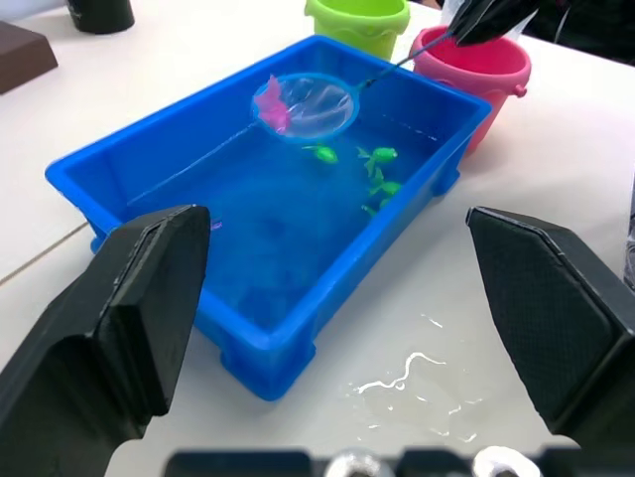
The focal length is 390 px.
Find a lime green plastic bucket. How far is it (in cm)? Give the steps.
Position in the image: (359, 19)
Opposite edges: (314, 30), (405, 30)
Apparent size = 405 - 314 = 91 px
Actual size ≈ 9.7 cm
Distance = focal length * actual size / apparent size = 390 * 9.7 / 91 = 41.6 cm
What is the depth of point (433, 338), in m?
0.25
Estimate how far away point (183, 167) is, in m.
0.30
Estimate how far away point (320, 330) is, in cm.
24.9
